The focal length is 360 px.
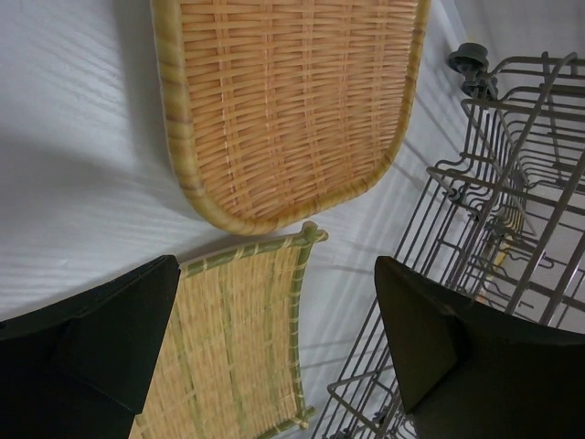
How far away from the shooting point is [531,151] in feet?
1.636

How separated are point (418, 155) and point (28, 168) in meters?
0.324

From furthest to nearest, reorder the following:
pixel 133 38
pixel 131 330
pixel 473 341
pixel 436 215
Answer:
pixel 436 215 > pixel 133 38 > pixel 131 330 > pixel 473 341

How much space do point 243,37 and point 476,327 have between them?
0.520ft

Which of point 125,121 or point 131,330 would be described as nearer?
point 131,330

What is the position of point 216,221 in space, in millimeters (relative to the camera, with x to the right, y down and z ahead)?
(-39, -1, 178)

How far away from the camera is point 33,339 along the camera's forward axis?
64 mm

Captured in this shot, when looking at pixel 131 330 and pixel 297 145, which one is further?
pixel 297 145

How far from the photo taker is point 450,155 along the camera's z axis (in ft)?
1.380

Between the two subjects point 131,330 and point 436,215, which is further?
point 436,215

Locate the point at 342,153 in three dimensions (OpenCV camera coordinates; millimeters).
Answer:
(33, -49, 245)

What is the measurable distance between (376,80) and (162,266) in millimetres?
195

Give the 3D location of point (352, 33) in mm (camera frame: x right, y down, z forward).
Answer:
(36, -119, 222)

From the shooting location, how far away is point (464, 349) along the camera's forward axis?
2.96 inches

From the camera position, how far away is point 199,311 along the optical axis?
219 millimetres

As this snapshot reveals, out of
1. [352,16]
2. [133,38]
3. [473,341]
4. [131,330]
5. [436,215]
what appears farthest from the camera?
[436,215]

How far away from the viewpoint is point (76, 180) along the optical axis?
0.151 meters

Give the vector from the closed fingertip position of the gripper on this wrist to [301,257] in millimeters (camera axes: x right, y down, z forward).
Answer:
(10, 6, 93)

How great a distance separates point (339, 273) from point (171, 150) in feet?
0.727

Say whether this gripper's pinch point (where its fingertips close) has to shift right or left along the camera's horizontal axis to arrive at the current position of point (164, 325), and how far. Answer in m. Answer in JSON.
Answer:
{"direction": "left", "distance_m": 0.042}

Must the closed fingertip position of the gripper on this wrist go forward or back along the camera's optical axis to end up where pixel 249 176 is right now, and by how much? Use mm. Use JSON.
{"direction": "forward", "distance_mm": 45}

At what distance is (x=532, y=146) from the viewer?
1.600ft

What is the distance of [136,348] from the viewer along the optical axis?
107 millimetres

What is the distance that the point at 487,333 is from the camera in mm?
69

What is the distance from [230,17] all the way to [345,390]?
0.413 metres

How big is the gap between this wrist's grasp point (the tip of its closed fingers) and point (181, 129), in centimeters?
6.9

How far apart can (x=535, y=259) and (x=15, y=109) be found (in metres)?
0.291
